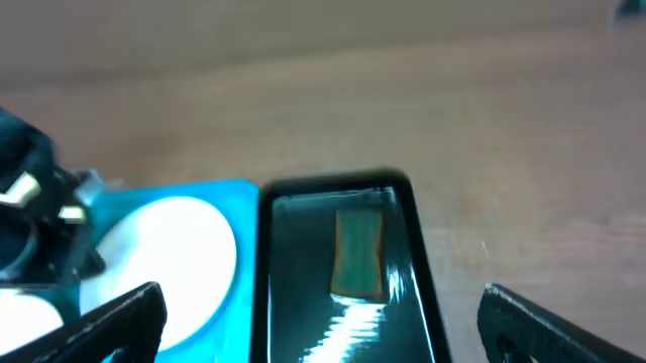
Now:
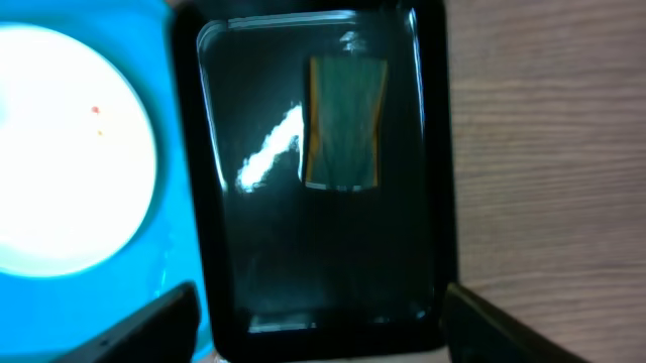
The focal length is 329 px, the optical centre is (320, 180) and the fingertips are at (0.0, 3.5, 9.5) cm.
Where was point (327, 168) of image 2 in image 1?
[345, 275]
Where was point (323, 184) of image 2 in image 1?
[342, 290]
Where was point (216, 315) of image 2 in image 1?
out of view
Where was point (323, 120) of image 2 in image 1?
[343, 246]
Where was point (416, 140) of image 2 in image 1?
[407, 262]
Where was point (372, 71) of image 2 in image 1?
[373, 216]
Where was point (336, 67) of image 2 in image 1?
[351, 214]
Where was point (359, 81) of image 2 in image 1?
[364, 219]
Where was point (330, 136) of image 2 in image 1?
[347, 256]
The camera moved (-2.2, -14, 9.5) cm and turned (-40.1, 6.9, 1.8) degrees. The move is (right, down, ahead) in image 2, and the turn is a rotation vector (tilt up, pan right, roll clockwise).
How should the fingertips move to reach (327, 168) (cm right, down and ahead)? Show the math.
In image 1: (345, 275)
Lens distortion: small
With the camera's turn undone = (345, 275) rotated by (40.1, -6.9, -1.8) degrees = (303, 33)
Parallax in y = 33 - 168 = -135 px
Pixels from centre = 33 - 180 = -147 px
Depth = (focal length * move down - pixels from centre * move ahead) / parallax = (329 * (-14) - (-147) * 9.5) / (-135) = (-4606 - (-1396.5)) / (-135) = -3209.5 / (-135) = 23.8 cm
Right of the camera = (x - centre x) * depth / focal length = (327 - 320) * 23.8 / 329 = 0.5 cm
Down from the camera = (y - centre y) * depth / focal length = (168 - 180) * 23.8 / 329 = -0.9 cm
From the fingertips = (right, down, depth) - fingertips = (0.5, -0.9, 23.8) - (0.0, 3.5, 9.5) = (0.5, -4.4, 14.3) cm
Is that point where the fingertips would close? no
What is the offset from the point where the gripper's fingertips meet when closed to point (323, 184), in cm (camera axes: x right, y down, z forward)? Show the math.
In image 1: (342, 290)
Lens distortion: small
With the camera's turn undone = (342, 290) rotated by (40.1, -6.9, -1.8) degrees = (300, 49)
Parallax in y = 49 - 184 = -135 px
Pixels from centre = 49 - 180 = -131 px
Depth = (focal length * move down - pixels from centre * move ahead) / parallax = (329 * (-14) - (-131) * 9.5) / (-135) = (-4606 - (-1244.5)) / (-135) = -3361.5 / (-135) = 24.9 cm
Right of the camera = (x - centre x) * depth / focal length = (323 - 320) * 24.9 / 329 = 0.2 cm
Down from the camera = (y - centre y) * depth / focal length = (184 - 180) * 24.9 / 329 = 0.3 cm
From the fingertips = (right, down, depth) - fingertips = (0.2, 0.3, 24.9) - (0.0, 3.5, 9.5) = (0.2, -3.2, 15.4) cm
Is that point where the fingertips would close? no
